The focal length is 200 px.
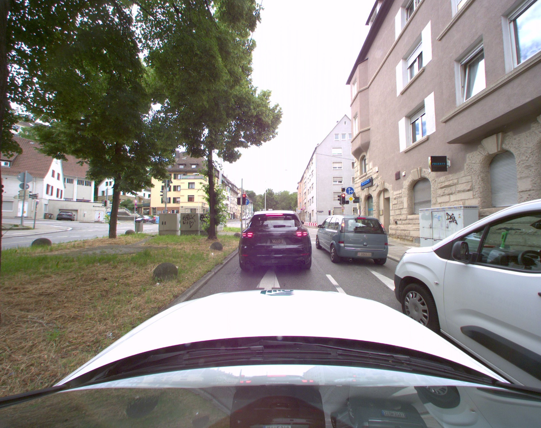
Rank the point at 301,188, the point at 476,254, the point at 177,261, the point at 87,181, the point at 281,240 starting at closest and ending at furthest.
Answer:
the point at 476,254, the point at 281,240, the point at 177,261, the point at 87,181, the point at 301,188

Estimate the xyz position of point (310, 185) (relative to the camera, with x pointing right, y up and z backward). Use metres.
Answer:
(8.03, 6.04, -44.82)

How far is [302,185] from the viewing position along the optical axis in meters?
60.5

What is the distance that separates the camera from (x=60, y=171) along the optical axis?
36641 mm

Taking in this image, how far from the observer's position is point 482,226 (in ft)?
6.78

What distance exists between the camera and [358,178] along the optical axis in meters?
17.1

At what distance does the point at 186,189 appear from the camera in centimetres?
4727

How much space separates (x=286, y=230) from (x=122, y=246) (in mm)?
7555

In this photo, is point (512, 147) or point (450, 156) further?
point (450, 156)

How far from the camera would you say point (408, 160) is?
34.6ft

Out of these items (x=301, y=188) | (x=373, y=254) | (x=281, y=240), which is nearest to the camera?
(x=281, y=240)

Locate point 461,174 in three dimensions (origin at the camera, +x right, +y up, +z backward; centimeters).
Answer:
(693, 141, -750)

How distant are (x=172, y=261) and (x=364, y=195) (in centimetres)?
1465

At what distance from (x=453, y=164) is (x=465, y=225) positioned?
7731 millimetres

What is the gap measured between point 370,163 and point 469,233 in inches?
565

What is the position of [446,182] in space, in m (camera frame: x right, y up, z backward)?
(6.93, 1.22, -8.16)

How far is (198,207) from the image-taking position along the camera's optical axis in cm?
4519

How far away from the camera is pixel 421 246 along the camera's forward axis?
9.13 feet

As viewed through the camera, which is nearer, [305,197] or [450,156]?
[450,156]

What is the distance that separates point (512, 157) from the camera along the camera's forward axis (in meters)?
5.93

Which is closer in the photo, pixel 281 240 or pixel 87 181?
pixel 281 240

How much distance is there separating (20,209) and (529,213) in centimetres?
4839

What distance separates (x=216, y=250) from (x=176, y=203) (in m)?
48.4
